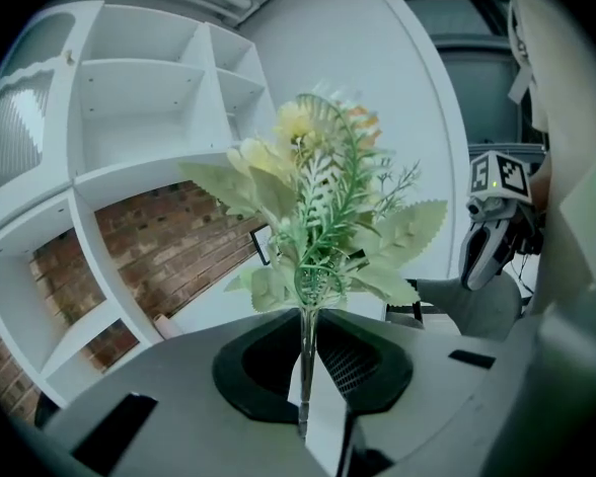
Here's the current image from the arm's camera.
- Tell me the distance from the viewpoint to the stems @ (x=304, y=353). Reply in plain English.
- Maybe 95 millimetres.
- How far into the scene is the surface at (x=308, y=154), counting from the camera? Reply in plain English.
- 85 millimetres, roughly.
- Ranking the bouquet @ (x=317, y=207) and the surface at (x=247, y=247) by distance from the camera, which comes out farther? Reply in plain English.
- It would be the surface at (x=247, y=247).
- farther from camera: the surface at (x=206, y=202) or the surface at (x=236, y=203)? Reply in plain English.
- I'd go with the surface at (x=206, y=202).
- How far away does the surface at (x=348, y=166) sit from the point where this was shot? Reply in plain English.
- I'd say 83 millimetres.
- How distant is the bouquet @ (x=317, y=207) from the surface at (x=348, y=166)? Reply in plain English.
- It's about 31 millimetres.
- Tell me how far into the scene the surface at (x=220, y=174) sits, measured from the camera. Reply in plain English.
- I'd say 85 millimetres.
